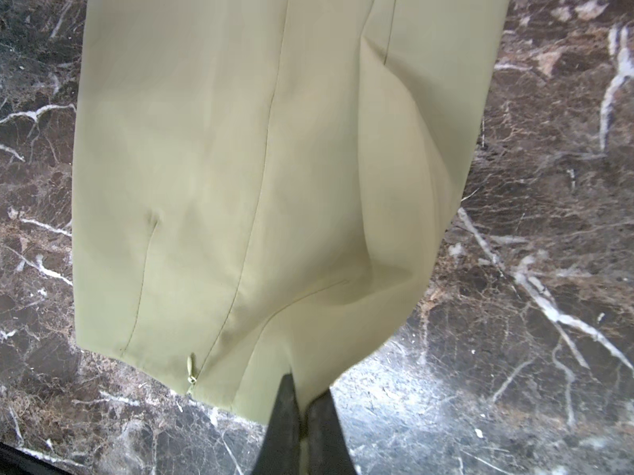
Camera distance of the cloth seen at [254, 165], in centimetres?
Approx. 20.6 cm.
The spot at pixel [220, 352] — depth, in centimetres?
Approx. 21.8 cm.
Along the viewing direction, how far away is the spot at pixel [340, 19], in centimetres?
Approx. 19.0 cm.
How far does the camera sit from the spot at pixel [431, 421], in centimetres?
Approx. 18.6 cm.
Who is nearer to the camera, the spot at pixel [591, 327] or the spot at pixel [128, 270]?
The spot at pixel [591, 327].
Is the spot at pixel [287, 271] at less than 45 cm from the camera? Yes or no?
Yes.
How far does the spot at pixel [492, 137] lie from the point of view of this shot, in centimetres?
Approx. 18.2 cm.
